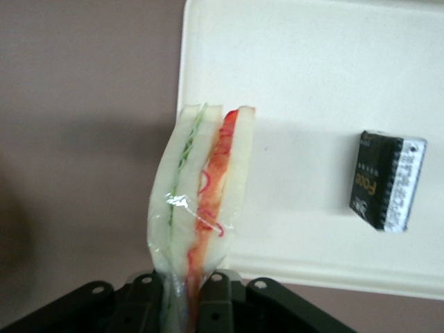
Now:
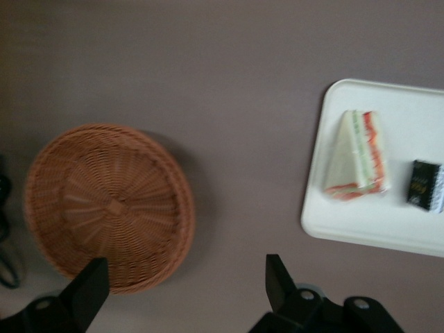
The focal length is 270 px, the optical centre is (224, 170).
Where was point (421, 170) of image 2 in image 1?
[371, 150]
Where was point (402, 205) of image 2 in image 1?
[343, 211]
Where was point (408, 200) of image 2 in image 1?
[351, 205]
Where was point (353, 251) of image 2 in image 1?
hidden
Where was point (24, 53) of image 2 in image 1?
out of view
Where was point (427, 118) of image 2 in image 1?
[384, 50]
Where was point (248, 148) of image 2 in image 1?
[67, 120]
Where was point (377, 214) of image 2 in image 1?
[301, 228]
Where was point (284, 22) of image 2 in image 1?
out of view
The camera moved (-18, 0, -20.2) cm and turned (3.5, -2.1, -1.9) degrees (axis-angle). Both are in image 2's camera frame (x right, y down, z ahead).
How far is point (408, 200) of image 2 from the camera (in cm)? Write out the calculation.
In image 1: (351, 205)
Lens distortion: small
Without the rotation = (351, 205) rotated by (-3.5, 2.1, 1.9) degrees = (363, 227)
Disparity in x = 363 - 408 = -45 px
Pixels from centre = 363 - 224 = 139 px
Depth = (focal length · move right - pixels from centre · move ahead) / disparity = (270 · (-18) - 139 · (-20.2)) / (-45) = (-4860 - (-2807.8)) / (-45) = -2052.2 / (-45) = 45.6 cm
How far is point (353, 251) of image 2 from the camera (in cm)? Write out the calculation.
In image 1: hidden, so can't triangulate
Depth by eye ≈ 47.6 cm
